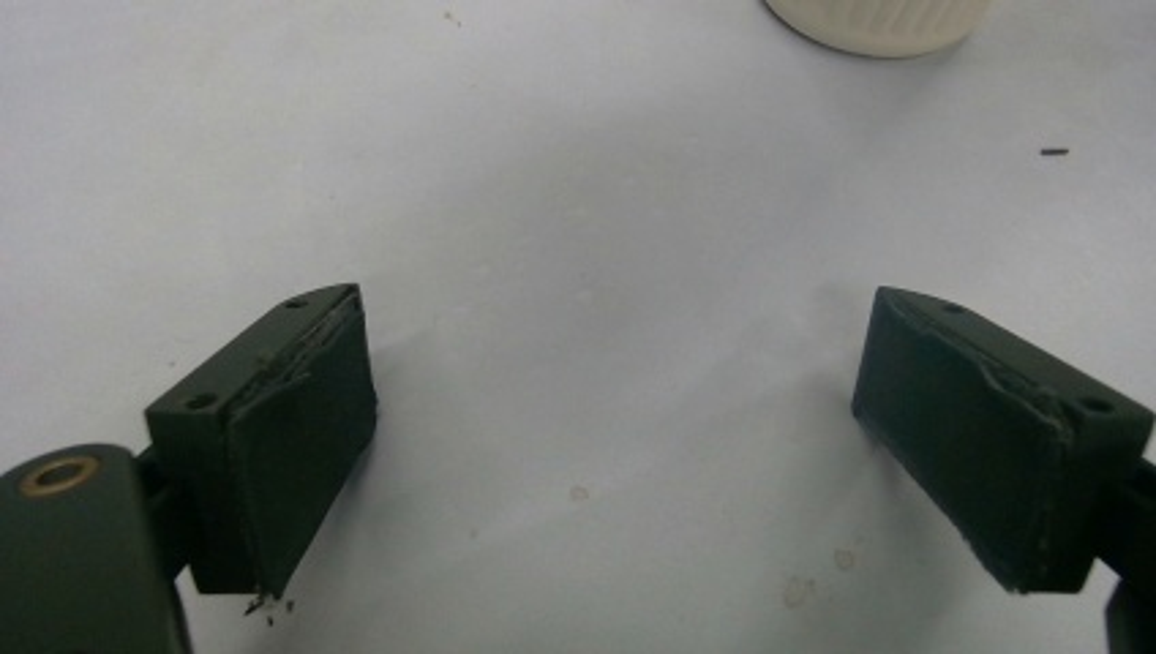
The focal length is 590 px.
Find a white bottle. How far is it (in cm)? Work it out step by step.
Position in the image: (876, 28)
Endpoints: (794, 28), (971, 28)
Span in the image = 971 − 794 = 177 px
Real span ≈ 4.0 cm
Depth = focal length × real span ÷ span in the image = 590 × 4.0 ÷ 177 = 13.3 cm
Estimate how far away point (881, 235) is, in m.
0.117
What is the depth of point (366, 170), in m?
0.122
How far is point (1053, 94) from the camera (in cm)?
13.3
